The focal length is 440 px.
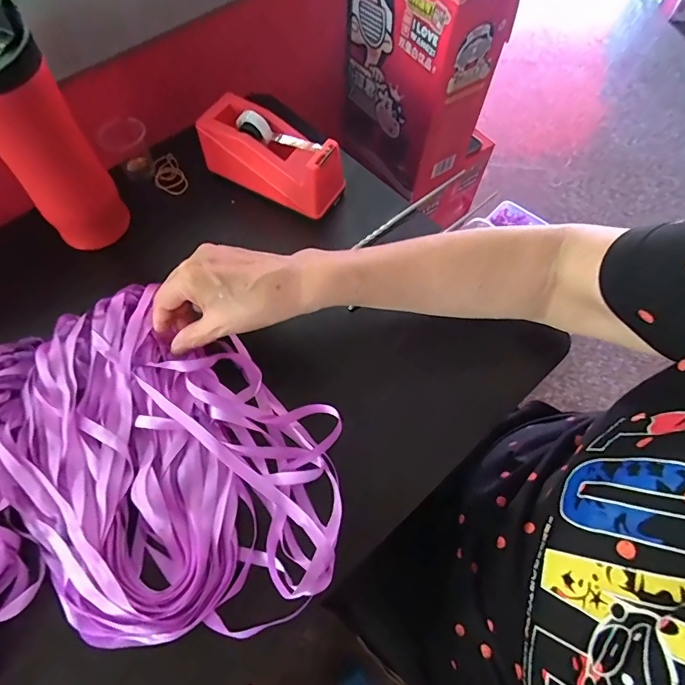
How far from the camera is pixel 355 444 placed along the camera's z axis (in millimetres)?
535

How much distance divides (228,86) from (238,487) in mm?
717

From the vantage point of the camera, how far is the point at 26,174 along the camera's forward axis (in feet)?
1.238

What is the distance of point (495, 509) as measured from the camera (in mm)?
414

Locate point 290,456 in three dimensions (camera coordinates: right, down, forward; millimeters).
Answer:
(-43, 94, 362)

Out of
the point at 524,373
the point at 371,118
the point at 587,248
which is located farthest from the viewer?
the point at 371,118

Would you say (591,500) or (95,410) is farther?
(95,410)

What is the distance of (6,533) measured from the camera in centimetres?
32.2

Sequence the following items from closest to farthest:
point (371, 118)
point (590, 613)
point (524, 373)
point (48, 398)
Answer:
point (590, 613) < point (48, 398) < point (524, 373) < point (371, 118)

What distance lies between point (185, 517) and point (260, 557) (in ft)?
0.212

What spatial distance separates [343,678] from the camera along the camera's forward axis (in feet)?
3.013

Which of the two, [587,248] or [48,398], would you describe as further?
[48,398]

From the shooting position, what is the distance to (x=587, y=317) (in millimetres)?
348

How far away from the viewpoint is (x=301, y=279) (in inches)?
12.99

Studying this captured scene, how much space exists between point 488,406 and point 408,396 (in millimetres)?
89

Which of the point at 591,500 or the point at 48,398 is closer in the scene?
the point at 591,500

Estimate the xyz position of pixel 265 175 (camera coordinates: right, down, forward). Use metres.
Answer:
(-0.081, -0.174, 0.462)

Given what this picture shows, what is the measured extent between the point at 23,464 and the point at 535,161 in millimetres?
1802

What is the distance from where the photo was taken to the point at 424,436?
519mm

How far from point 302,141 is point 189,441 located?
316mm

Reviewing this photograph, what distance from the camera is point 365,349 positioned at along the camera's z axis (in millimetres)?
521

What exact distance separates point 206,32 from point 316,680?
3.978 ft

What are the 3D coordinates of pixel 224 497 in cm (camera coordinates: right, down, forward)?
(-9.3, 12.2, 34.2)
